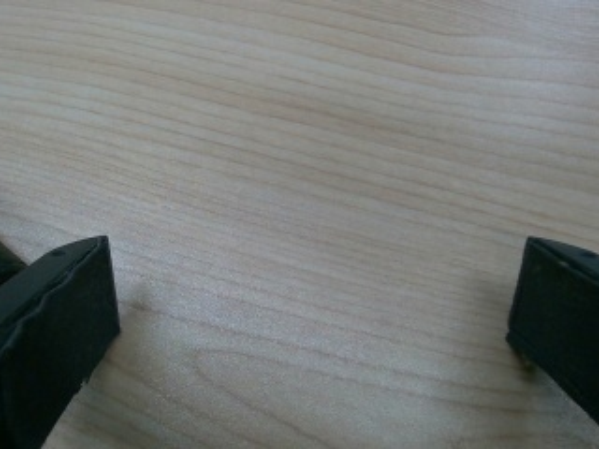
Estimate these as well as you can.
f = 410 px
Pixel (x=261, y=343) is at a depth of 9.4 cm.
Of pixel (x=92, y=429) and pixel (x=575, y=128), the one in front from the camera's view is pixel (x=92, y=429).
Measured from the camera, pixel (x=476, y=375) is 9.5 cm away.
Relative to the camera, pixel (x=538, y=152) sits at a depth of 12.4 cm.
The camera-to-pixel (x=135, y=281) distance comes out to 9.8 cm.
